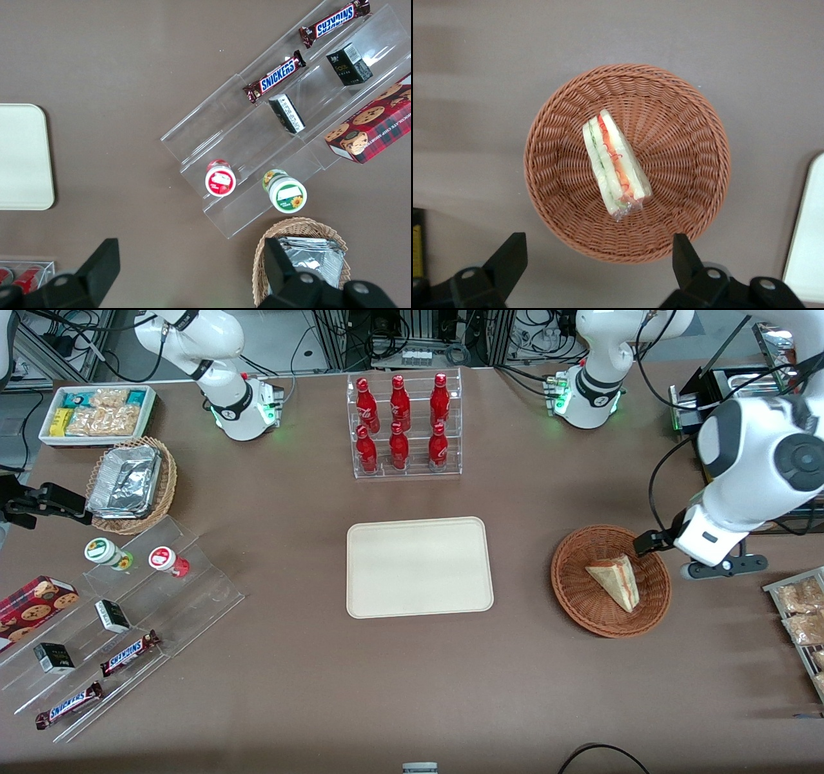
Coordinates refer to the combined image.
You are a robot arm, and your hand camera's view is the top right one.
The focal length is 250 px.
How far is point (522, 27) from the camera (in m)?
0.375
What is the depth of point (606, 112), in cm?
35.5
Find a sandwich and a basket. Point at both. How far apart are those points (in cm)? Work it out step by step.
Sandwich: at (613, 169), depth ≈ 30.3 cm
Basket: at (688, 127), depth ≈ 37.7 cm
Difference across the image ≈ 12.6 cm
Depth difference = 37.7 − 30.3 = 7.4 cm
Distance = √(difference across the image² + depth difference²) = √(12.6² + 7.4²) = 14.6 cm
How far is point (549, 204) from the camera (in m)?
0.384
